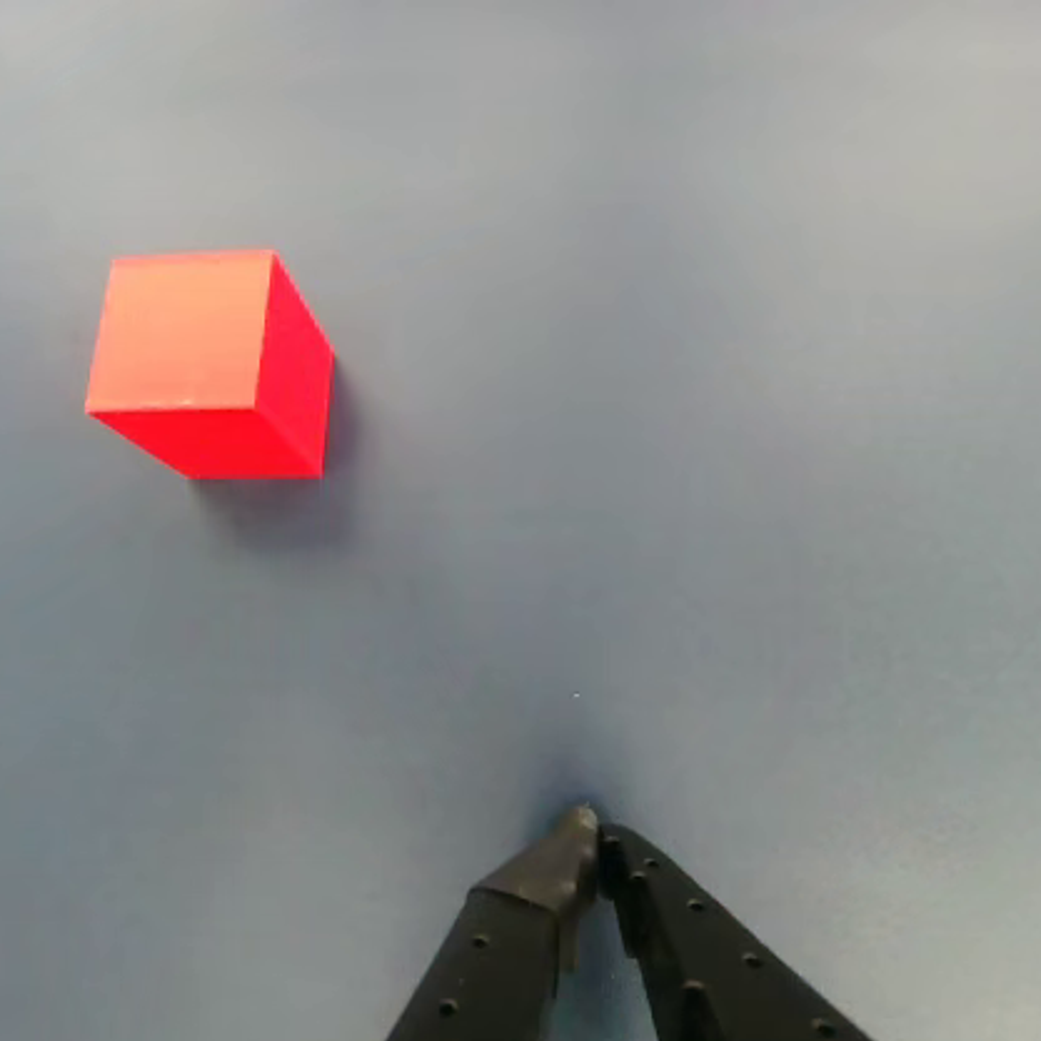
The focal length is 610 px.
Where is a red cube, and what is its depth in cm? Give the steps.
Position in the image: (213, 355)
Endpoints: (209, 253), (209, 478)
Apparent size = 478 - 253 = 225 px
True size ~ 5.3 cm
Distance from the camera = focal length * true size / apparent size = 610 * 5.3 / 225 = 14.4 cm
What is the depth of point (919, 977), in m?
0.131
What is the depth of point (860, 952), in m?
0.133
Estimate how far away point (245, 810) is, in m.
0.152
